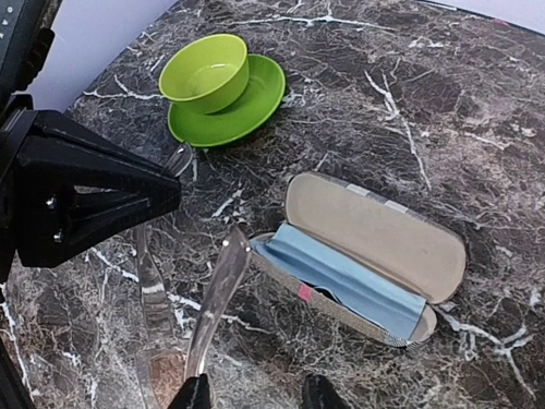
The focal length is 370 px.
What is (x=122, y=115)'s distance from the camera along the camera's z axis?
51.0 cm

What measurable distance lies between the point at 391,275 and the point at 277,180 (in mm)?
148

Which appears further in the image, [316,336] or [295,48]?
[295,48]

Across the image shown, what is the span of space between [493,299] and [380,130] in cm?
19.3

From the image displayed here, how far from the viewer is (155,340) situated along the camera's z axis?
1.048 ft

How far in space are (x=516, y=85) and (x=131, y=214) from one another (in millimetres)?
394

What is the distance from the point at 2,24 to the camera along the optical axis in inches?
3.79

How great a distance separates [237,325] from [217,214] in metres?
0.115

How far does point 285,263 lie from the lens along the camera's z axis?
29.9 cm

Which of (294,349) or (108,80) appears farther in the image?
(108,80)

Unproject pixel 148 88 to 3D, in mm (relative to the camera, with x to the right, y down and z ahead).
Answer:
(-184, -173, 520)

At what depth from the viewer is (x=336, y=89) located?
0.404m

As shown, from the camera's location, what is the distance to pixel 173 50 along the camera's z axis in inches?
21.84

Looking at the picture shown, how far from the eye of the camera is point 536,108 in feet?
1.030

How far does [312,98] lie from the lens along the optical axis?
1.337 ft

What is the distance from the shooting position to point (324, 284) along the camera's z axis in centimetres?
28.0

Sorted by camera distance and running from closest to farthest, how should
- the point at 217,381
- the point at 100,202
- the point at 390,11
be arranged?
the point at 100,202, the point at 217,381, the point at 390,11

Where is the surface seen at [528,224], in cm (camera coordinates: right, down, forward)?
(21.8, 1.7, 26.8)

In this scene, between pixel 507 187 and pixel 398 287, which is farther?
pixel 507 187

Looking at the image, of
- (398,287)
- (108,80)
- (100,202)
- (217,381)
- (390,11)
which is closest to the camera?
(100,202)

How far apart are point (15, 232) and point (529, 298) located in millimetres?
341

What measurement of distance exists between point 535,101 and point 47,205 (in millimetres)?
429

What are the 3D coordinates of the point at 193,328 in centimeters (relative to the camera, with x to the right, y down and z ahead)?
(-6.9, 11.0, 31.2)
